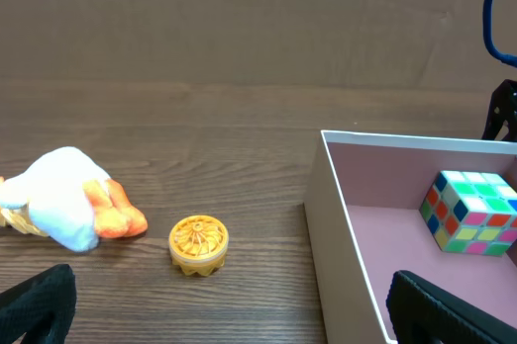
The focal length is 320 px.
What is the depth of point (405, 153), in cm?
30.7
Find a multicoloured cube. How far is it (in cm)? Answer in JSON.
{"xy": [477, 215], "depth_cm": 27.3}
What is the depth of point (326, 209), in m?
0.26
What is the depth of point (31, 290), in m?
0.08
